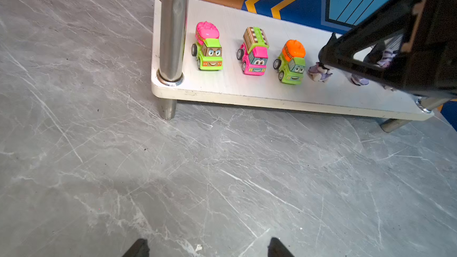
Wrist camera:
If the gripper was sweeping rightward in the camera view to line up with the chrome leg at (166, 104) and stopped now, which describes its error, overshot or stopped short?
overshot

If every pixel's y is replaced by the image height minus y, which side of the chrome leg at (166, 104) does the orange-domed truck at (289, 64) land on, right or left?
right

